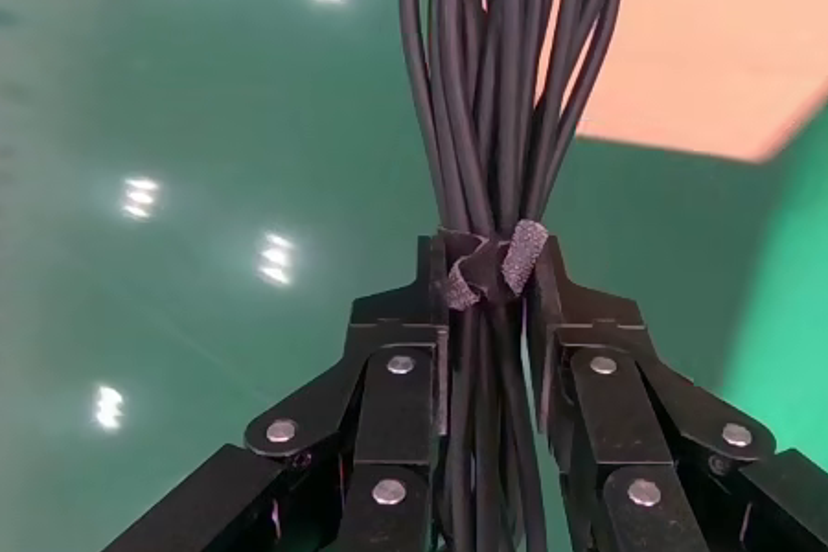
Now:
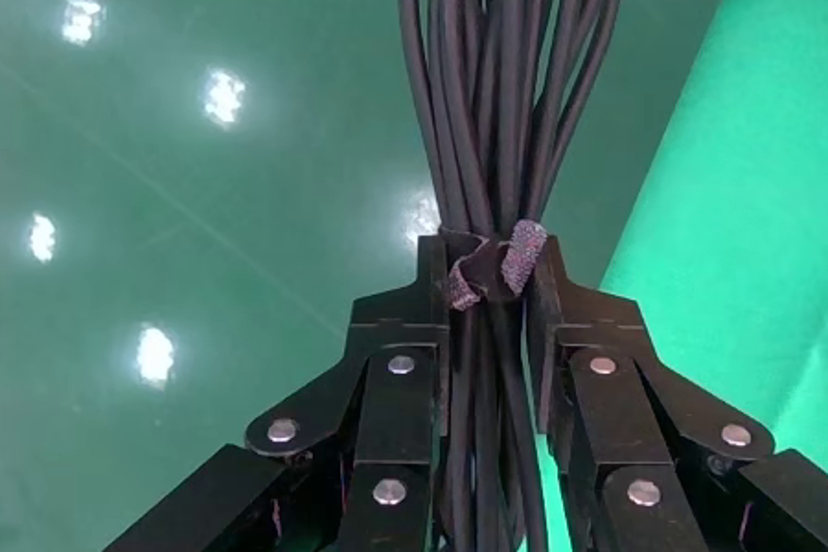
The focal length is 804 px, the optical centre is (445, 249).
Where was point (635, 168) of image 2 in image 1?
[710, 379]
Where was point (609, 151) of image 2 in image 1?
[683, 364]
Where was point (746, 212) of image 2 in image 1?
[827, 421]
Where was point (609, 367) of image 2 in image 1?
on the gripper
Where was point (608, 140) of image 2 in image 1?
[680, 353]
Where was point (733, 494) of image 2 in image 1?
on the gripper
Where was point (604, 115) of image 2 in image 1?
[673, 329]
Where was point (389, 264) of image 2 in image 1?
hidden
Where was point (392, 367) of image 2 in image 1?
on the gripper
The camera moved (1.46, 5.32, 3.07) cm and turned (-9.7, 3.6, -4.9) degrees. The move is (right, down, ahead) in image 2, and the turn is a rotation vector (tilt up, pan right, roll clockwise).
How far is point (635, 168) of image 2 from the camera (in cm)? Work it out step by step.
Match in image 1: (710, 379)
Lens distortion: small
Without the rotation = (710, 379) rotated by (9.7, -3.6, 4.9) degrees = (646, 260)
Disparity in y = 260 - 168 = 92 px
Pixels from centre = 260 - 249 = 11 px
Depth = (focal length · move down - pixels from centre · move ahead) / disparity = (804 · 5.32 - 11 · 3.07) / 92 = (4277.28 - 33.77) / 92 = 4243.51 / 92 = 46.1 cm
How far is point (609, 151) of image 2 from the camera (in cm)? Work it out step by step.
Match in image 1: (683, 364)
Lens distortion: small
Without the rotation = (683, 364) rotated by (9.7, -3.6, 4.9) degrees = (622, 244)
Disparity in y = 244 - 151 = 93 px
Pixels from centre = 244 - 249 = -5 px
Depth = (focal length · move down - pixels from centre · move ahead) / disparity = (804 · 5.32 - (-5) · 3.07) / 93 = (4277.28 - (-15.35)) / 93 = 4292.63 / 93 = 46.2 cm
